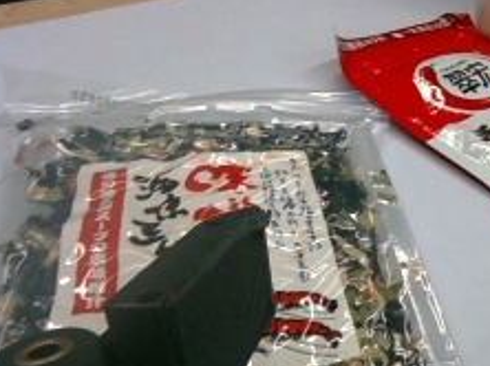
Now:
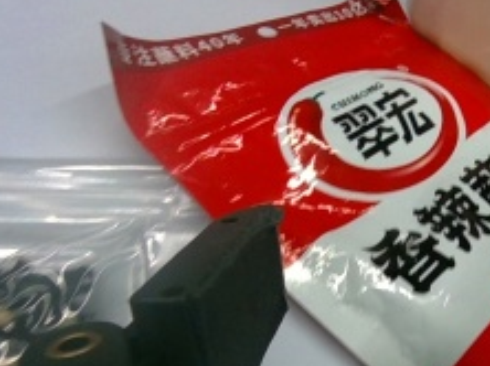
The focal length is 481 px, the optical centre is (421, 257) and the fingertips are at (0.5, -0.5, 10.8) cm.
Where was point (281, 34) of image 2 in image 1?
[405, 36]
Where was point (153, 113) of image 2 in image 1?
[354, 72]
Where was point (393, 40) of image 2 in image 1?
[469, 39]
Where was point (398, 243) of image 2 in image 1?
[487, 130]
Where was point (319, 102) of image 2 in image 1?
[433, 68]
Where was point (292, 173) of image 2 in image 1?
[426, 99]
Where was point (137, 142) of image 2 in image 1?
[350, 84]
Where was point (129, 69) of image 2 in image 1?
[342, 52]
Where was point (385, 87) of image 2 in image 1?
[468, 61]
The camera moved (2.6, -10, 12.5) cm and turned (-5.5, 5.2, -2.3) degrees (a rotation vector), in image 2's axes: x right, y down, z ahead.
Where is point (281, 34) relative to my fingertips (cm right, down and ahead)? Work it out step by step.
In image 1: (405, 36)
Lens distortion: small
With the camera's turn undone = (405, 36) rotated by (5.5, -5.2, 2.3) degrees = (369, -26)
Disparity in x = 369 - 281 = 88 px
Pixels from centre = 369 - 421 = -52 px
Depth = (focal length × move right - pixels from centre × move ahead) / disparity = (481 × 2.6 - (-52) × 12.5) / 88 = (1250.6 - (-650)) / 88 = 1900.6 / 88 = 21.6 cm
Right of the camera = (x - centre x) × depth / focal length = (281 - 421) × 21.6 / 481 = -6.3 cm
Down from the camera = (y - centre y) × depth / focal length = (34 - 257) × 21.6 / 481 = -10.0 cm
From the fingertips = (right, down, depth) - fingertips = (-6.3, -10.0, 21.6) - (0.5, -0.5, 10.8) = (-6.8, -9.5, 10.8) cm
If I closed now, would that point be between the fingertips? no
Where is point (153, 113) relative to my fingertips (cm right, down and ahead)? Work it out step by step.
In image 1: (354, 72)
Lens distortion: small
With the camera's turn undone = (354, 72) rotated by (5.5, -5.2, 2.3) degrees = (314, 9)
Disparity in x = 314 - 153 = 161 px
Pixels from centre = 314 - 421 = -107 px
Depth = (focal length × move right - pixels from centre × move ahead) / disparity = (481 × 2.6 - (-107) × 12.5) / 161 = (1250.6 - (-1337.5)) / 161 = 2588.1 / 161 = 16.1 cm
Right of the camera ≈ -9.1 cm
Down from the camera ≈ -4.9 cm
From the fingertips = (right, down, depth) - fingertips = (-9.1, -4.9, 16.1) - (0.5, -0.5, 10.8) = (-9.6, -4.4, 5.3) cm
If I closed now, would that point be between the fingertips? no
